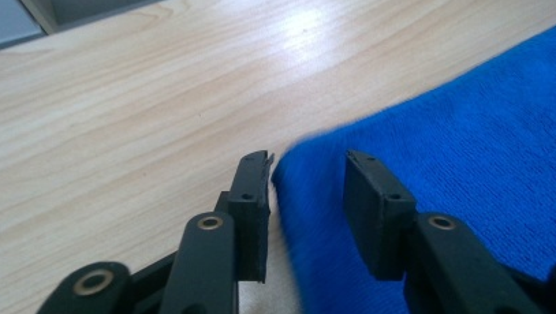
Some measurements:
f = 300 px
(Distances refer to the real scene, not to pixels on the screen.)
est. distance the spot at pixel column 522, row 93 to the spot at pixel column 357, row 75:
92 mm
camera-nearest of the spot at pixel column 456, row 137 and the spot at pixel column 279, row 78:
the spot at pixel column 456, row 137
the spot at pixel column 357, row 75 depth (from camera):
176 mm
